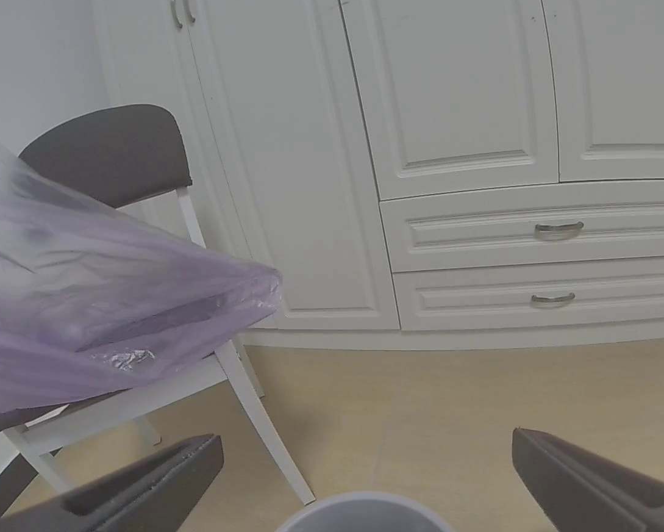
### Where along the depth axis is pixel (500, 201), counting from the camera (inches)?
Estimated at 24.0 inches.

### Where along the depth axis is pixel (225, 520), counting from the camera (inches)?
Estimated at 20.1 inches.

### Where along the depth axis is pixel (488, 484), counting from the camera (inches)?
Estimated at 18.1 inches.

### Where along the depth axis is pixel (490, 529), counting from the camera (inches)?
Estimated at 15.0 inches.

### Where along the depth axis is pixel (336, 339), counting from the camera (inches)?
Estimated at 37.8 inches.

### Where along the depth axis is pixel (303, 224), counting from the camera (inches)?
Estimated at 31.8 inches.

